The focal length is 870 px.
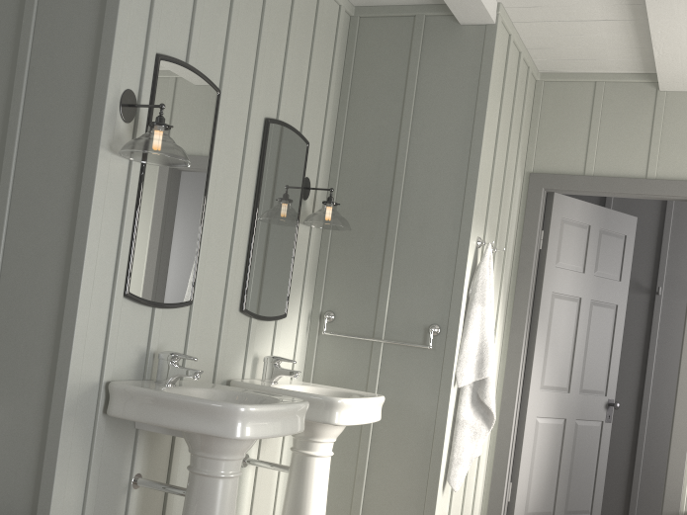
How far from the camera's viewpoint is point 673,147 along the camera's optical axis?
4799 mm

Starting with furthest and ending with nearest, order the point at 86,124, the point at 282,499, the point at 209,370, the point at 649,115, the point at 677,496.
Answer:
the point at 649,115
the point at 677,496
the point at 282,499
the point at 209,370
the point at 86,124

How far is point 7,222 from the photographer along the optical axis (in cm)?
290

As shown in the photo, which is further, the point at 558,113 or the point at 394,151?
the point at 558,113

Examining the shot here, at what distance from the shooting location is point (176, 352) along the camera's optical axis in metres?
3.08

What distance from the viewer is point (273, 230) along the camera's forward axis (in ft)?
12.7

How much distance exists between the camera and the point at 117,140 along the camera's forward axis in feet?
9.39

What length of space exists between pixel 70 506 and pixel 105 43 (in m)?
1.49

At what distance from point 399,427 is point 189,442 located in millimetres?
1464

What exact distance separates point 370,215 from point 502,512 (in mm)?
1909

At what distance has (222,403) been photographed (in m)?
2.69

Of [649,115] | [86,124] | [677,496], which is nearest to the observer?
[86,124]

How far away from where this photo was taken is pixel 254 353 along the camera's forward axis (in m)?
3.85

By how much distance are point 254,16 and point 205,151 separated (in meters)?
0.67

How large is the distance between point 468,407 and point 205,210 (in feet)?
5.44

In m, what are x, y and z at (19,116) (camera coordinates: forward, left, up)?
(2.92, 1.07, 0.47)

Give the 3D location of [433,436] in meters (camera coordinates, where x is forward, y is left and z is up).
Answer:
(4.06, -0.42, -0.84)

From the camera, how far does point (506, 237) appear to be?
190 inches

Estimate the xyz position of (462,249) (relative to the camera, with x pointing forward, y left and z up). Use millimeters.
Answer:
(4114, -557, 35)

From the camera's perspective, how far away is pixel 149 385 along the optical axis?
9.84ft

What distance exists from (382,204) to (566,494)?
7.32ft

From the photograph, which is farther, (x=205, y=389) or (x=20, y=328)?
(x=205, y=389)

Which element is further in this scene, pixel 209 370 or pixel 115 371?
pixel 209 370
